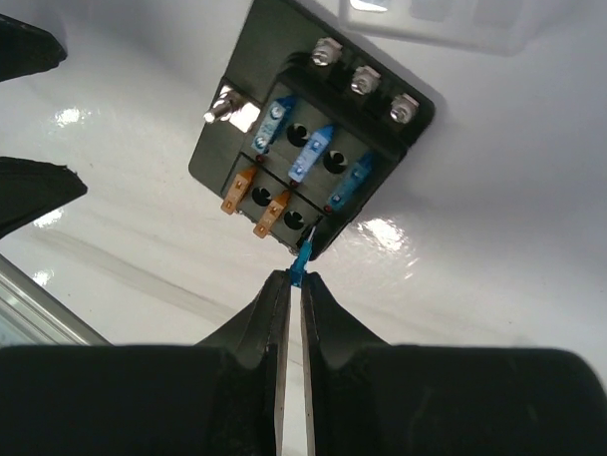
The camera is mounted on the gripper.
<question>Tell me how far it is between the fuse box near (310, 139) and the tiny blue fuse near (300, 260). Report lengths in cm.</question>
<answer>4.3 centimetres</answer>
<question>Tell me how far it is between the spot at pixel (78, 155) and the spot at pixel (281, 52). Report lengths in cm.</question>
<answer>14.0 centimetres</answer>
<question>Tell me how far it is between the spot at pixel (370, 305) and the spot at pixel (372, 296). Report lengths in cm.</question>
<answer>0.6 centimetres</answer>
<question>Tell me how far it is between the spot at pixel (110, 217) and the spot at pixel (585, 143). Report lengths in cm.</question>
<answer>22.7 centimetres</answer>
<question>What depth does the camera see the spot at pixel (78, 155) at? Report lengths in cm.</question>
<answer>21.1 centimetres</answer>
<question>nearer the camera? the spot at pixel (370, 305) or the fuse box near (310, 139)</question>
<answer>the fuse box near (310, 139)</answer>
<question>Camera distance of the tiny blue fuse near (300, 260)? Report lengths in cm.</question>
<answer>14.2 centimetres</answer>
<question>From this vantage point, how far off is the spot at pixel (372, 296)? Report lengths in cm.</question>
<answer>17.9 centimetres</answer>
